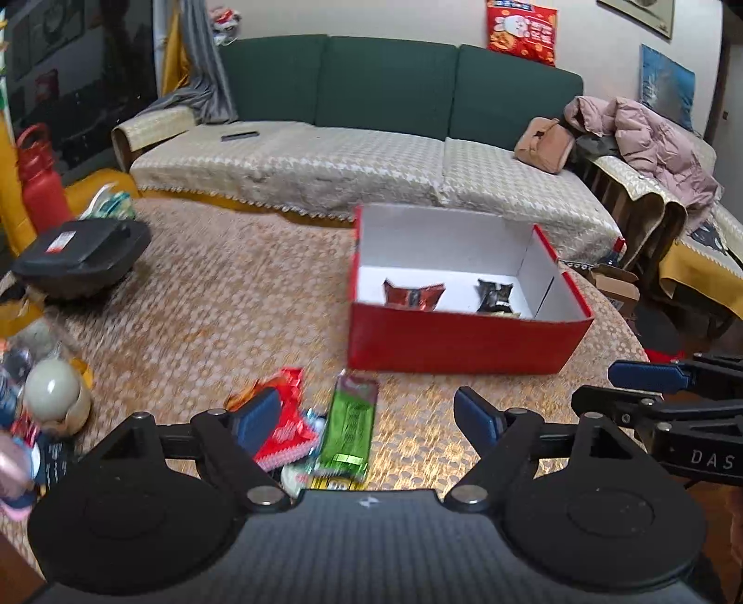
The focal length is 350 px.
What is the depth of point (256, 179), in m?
1.101
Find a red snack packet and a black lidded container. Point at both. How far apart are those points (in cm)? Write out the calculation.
Red snack packet: at (412, 295), depth ≈ 39.7 cm
Black lidded container: at (82, 255), depth ≈ 37.4 cm
Difference across the image ≈ 46.8 cm
Depth difference = 39.7 - 37.4 = 2.3 cm
Distance = √(difference across the image² + depth difference²) = √(46.8² + 2.3²) = 46.9 cm
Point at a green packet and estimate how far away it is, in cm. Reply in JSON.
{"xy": [351, 426], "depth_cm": 31.2}
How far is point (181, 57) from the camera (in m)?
1.239
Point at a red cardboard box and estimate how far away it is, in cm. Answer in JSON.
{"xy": [464, 345], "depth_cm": 35.9}
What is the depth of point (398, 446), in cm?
33.1
